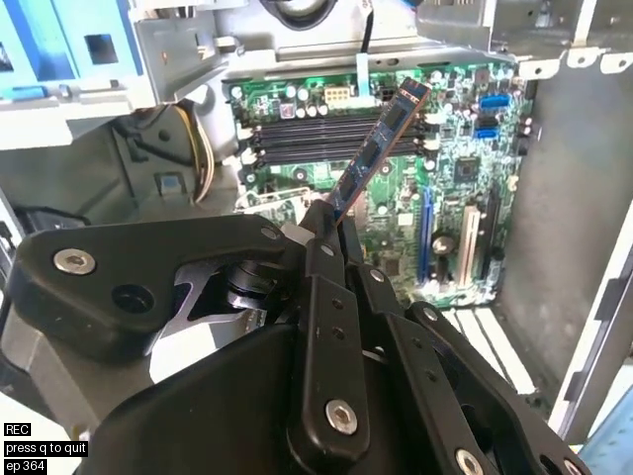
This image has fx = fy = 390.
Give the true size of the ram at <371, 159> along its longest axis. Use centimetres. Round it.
6 cm.
